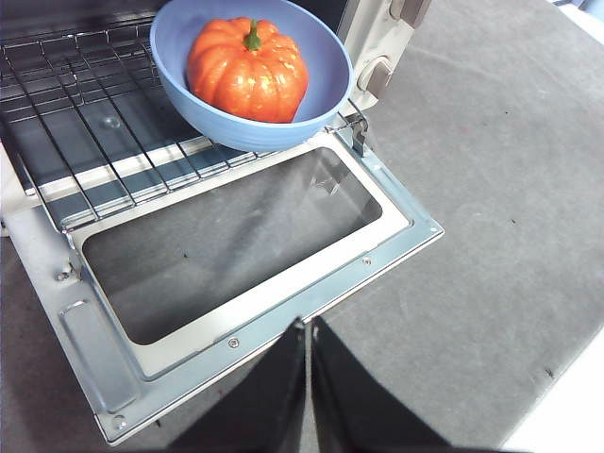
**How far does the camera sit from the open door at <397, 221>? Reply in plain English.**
It's about 36.8 centimeters away.

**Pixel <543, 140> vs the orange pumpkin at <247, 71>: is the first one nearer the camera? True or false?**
false

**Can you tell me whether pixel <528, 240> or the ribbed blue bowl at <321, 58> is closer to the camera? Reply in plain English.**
It's the ribbed blue bowl at <321, 58>.

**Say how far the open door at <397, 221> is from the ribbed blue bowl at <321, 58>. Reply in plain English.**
About 14.8 centimeters, straight-line.

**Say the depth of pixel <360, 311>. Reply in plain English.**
Maybe 35.5 centimeters.

